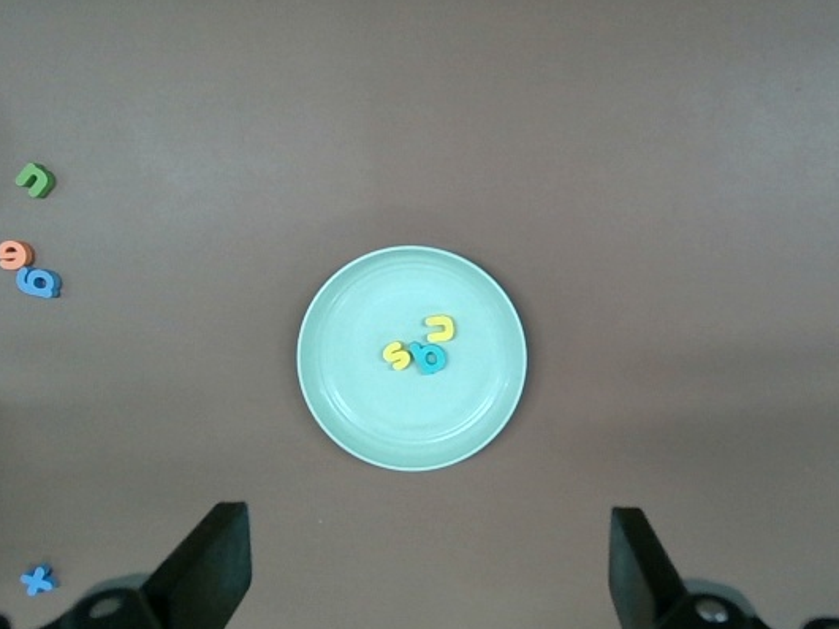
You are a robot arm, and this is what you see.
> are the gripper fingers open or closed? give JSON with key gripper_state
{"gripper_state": "open"}
> Question for the scene: gripper goes 20 inches ahead in its facing direction — is the green plate at <345, 406> still beyond it?
no
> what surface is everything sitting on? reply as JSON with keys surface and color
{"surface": "plain flat surface", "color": "grey-brown"}
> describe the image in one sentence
A top-down view of a light turquoise plate holding three small colorful letters on a grey-brown surface, with more letter pieces along the left side and two black gripper fingers at the bottom.
